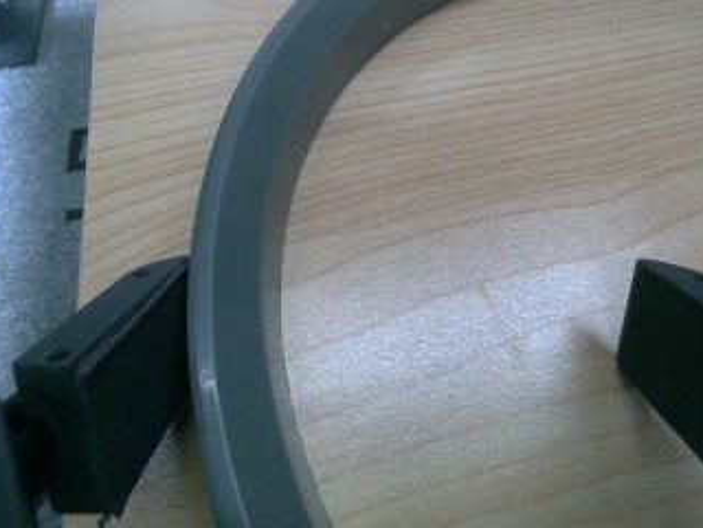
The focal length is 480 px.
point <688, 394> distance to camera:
7.3 cm
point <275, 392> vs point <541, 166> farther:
Point <541, 166>
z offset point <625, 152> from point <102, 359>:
6.0 cm
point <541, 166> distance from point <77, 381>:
11.1 cm
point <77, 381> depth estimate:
5.9 cm
